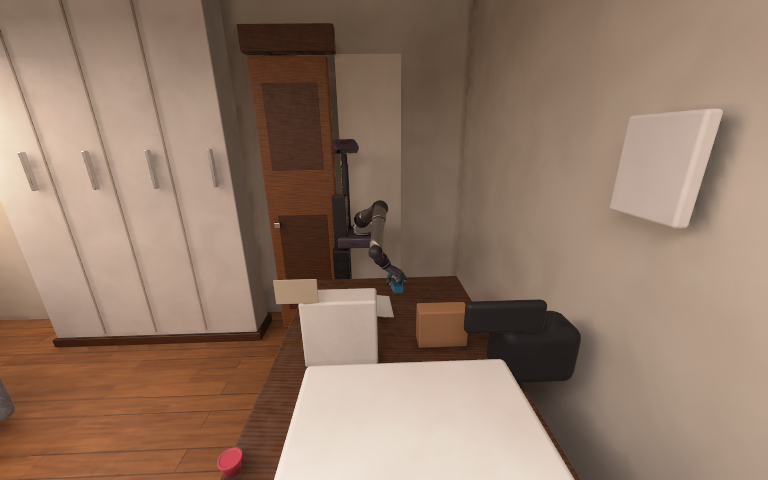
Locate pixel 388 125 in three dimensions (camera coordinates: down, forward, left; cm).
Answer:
(-88.3, 235.9, -3.5)

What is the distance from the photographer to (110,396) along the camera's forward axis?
2.122m

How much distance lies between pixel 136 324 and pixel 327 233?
1827 millimetres

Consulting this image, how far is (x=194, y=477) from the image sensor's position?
1.602m

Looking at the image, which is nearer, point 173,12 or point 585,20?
point 585,20

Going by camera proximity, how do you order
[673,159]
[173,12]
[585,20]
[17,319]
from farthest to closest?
[17,319]
[173,12]
[585,20]
[673,159]

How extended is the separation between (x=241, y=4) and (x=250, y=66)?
2.086 ft

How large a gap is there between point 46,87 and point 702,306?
3.489m

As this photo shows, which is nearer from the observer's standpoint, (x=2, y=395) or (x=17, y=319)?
(x=2, y=395)

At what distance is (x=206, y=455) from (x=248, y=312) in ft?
3.563

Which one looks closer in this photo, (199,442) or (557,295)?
(557,295)

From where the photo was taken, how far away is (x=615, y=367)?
1033 millimetres

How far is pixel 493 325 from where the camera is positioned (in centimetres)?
104.2

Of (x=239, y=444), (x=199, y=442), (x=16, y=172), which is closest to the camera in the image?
(x=239, y=444)

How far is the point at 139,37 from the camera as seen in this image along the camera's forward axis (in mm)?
1953

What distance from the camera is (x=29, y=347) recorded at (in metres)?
2.646

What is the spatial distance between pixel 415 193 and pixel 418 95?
0.818 m

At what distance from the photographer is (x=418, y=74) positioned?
2498mm

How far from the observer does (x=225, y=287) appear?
99.68 inches

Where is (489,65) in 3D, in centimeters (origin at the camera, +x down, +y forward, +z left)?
(-117.9, 206.8, -71.3)

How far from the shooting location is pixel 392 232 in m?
2.631

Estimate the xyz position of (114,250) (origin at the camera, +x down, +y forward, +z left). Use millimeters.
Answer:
(82, 2400, 2113)

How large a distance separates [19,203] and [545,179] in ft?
11.637
